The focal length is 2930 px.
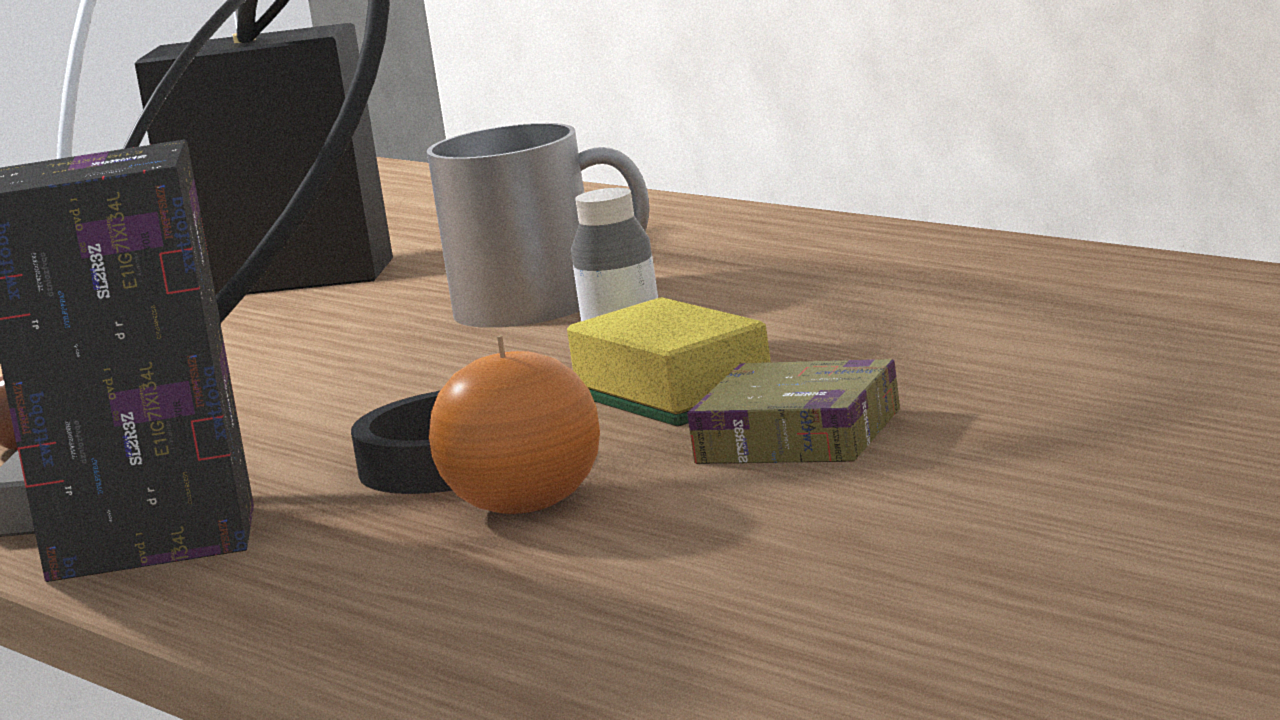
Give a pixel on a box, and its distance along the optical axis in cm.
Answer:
(794,412), 136.3 cm

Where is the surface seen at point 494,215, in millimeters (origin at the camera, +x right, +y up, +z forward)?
(-83, 82, 1668)

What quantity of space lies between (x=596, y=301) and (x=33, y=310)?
1.156 feet

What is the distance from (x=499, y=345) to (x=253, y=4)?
0.530 metres

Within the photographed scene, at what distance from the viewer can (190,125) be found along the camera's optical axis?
1.826 metres

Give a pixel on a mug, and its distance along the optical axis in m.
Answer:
(516, 219), 1.669 m

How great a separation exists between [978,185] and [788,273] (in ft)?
0.751

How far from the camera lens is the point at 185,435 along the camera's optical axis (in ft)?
4.399

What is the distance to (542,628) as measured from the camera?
120.7 centimetres

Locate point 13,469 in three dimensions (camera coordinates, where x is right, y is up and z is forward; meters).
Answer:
(-0.308, -0.054, 1.443)

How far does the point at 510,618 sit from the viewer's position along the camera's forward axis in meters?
1.223

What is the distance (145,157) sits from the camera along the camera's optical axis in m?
1.341

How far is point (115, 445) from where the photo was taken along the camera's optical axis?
4.395ft

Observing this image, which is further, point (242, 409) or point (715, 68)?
point (715, 68)

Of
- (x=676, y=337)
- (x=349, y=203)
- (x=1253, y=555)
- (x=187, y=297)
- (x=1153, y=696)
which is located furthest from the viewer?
(x=349, y=203)

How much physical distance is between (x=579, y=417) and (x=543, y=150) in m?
0.366

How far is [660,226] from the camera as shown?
1878 millimetres

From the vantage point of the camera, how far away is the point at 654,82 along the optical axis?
2115mm

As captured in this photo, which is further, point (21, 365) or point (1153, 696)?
point (21, 365)
